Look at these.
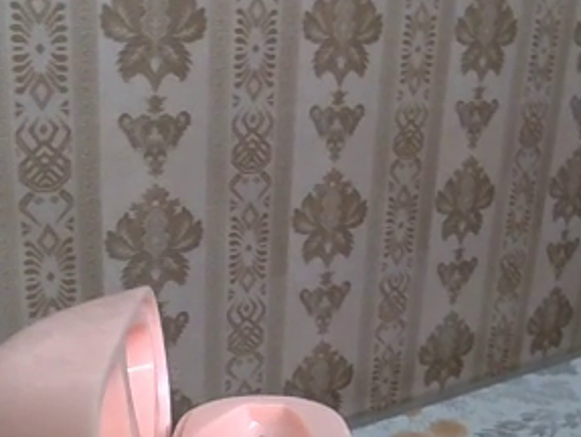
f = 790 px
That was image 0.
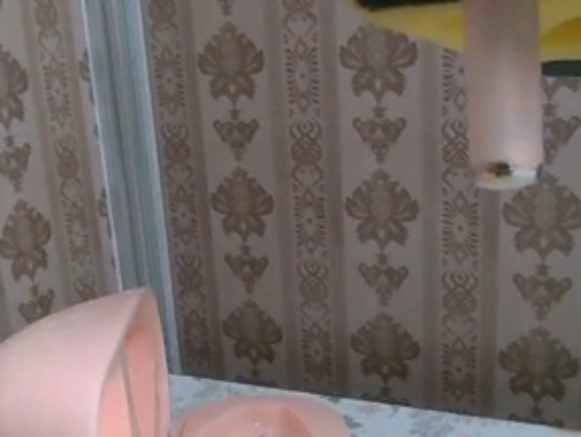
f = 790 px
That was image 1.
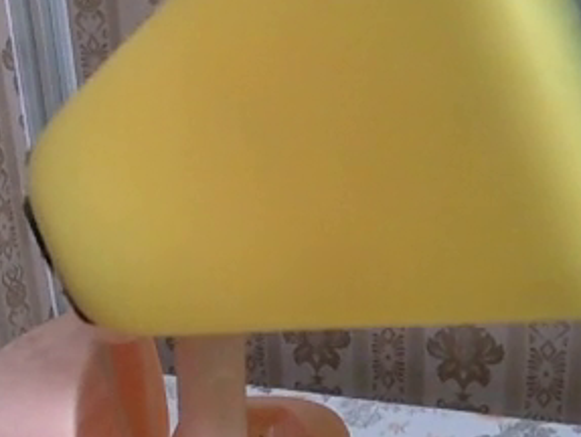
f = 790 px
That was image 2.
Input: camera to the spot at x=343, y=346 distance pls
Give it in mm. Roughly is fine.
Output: 753
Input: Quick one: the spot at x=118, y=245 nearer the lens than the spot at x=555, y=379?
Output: yes
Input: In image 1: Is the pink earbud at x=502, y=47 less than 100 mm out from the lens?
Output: yes
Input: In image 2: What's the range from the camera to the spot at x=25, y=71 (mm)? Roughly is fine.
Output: 747
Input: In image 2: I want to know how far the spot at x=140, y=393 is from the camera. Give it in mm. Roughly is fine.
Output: 79
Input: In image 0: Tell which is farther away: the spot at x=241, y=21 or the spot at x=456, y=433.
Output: spot at x=456, y=433
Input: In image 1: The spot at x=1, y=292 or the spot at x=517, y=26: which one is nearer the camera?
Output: spot at x=517, y=26
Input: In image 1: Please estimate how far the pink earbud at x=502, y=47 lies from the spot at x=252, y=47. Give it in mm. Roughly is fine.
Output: 684
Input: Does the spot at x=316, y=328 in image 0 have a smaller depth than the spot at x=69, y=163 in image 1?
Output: yes
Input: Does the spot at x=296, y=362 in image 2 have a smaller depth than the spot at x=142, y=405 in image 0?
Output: no
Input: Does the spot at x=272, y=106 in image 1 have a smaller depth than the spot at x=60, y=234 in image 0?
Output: no
